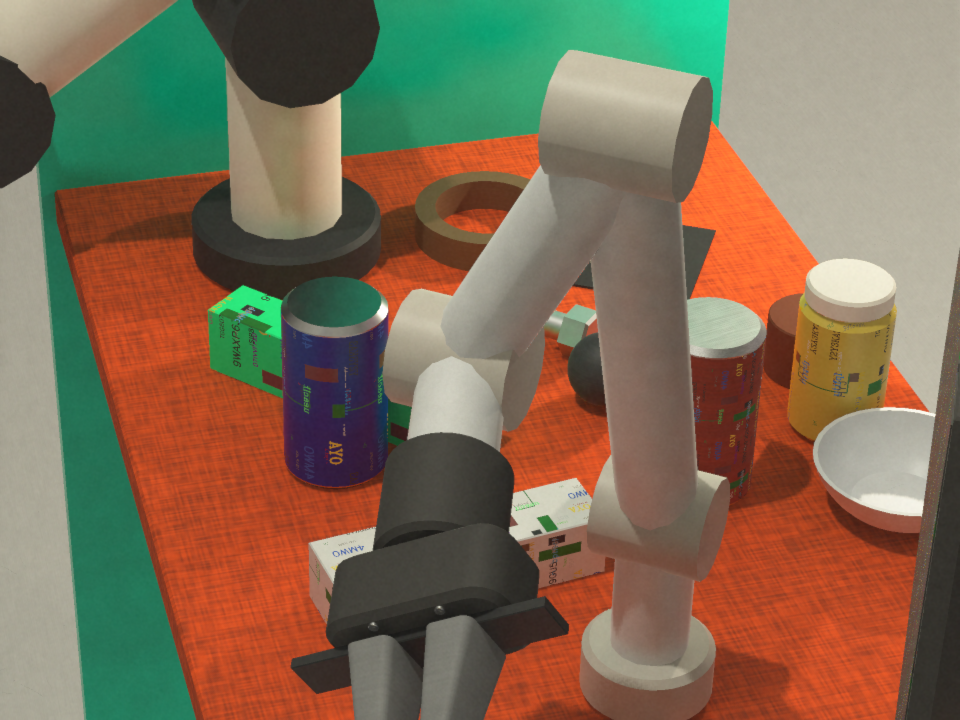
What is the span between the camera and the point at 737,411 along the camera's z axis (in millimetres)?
1524

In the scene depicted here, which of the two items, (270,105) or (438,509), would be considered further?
(270,105)

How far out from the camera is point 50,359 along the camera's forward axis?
3.09 metres

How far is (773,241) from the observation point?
184.1 centimetres

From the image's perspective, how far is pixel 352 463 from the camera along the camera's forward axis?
1562 millimetres

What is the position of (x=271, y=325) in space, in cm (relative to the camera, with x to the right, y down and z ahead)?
(-13.7, -2.3, 164.3)

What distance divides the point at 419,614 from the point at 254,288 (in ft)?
2.24

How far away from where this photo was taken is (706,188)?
74.95 inches

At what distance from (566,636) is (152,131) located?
23.90 inches

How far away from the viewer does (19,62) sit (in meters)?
1.69

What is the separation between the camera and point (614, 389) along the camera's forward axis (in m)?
1.25

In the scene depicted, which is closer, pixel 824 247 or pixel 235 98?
pixel 235 98

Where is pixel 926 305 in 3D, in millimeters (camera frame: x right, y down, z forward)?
(580, -71, 3243)

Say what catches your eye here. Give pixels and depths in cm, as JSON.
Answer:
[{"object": "bowl", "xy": [878, 465], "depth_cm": 159.9}]

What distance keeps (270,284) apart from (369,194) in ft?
0.39

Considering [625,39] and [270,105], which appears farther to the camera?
[625,39]

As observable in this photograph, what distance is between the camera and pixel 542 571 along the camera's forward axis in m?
1.49

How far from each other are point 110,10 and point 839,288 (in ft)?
1.69
